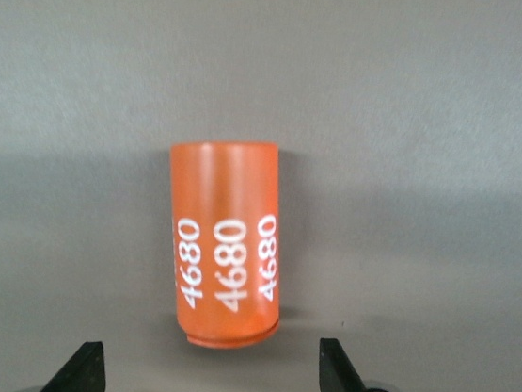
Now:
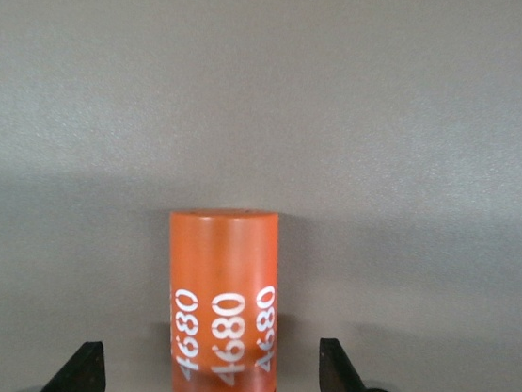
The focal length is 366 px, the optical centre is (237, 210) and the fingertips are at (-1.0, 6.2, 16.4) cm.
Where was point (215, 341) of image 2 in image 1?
[218, 268]
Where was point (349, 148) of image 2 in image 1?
[349, 82]
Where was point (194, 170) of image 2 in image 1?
[193, 109]
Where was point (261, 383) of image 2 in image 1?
[265, 310]
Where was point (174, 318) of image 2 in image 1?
[177, 249]
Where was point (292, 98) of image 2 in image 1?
[290, 31]
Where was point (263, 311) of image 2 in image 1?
[265, 239]
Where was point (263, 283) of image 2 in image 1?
[264, 211]
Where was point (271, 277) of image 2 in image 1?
[272, 206]
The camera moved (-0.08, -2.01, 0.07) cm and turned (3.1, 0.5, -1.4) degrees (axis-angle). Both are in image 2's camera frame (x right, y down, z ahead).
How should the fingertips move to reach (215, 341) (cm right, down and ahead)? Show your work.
In image 1: (218, 268)
Lens distortion: small
With the camera's turn undone = (218, 268) rotated by (-3.1, -0.5, 1.4) degrees = (213, 288)
Parallax in y = 288 - 341 = -53 px
Pixels from centre = 288 - 210 = 78 px
Depth = (focal length · move down - pixels from centre · move ahead) / parallax = (366 · (-2.01) - 78 · 0.07) / (-53) = (-735.66 - 5.46) / (-53) = -741.12 / (-53) = 14.0 cm
Right of the camera = (x - centre x) · depth / focal length = (215 - 237) · 14.0 / 366 = -0.8 cm
Down from the camera = (y - centre y) · depth / focal length = (341 - 210) · 14.0 / 366 = 5.0 cm
From the fingertips = (right, down, depth) - fingertips = (-0.8, 5.0, 14.0) - (-1.0, 6.2, 16.4) = (0.2, -1.2, -2.4) cm
Between the fingers? maybe
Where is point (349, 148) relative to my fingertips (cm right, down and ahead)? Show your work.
In image 1: (349, 82)
Lens distortion: small
With the camera's turn undone = (349, 82) rotated by (-3.1, -0.5, 1.4) degrees = (346, 107)
Parallax in y = 107 - 148 = -41 px
Pixels from centre = 107 - 210 = -103 px
Depth = (focal length · move down - pixels from centre · move ahead) / parallax = (366 · (-2.01) - (-103) · 0.07) / (-41) = (-735.66 - (-7.21)) / (-41) = -728.45 / (-41) = 17.8 cm
Right of the camera = (x - centre x) · depth / focal length = (349 - 237) · 17.8 / 366 = 5.4 cm
Down from the camera = (y - centre y) · depth / focal length = (148 - 210) · 17.8 / 366 = -3.0 cm
From the fingertips = (right, down, depth) - fingertips = (5.4, -3.0, 17.8) - (-1.0, 6.2, 16.4) = (6.4, -9.2, 1.4) cm
Between the fingers? no
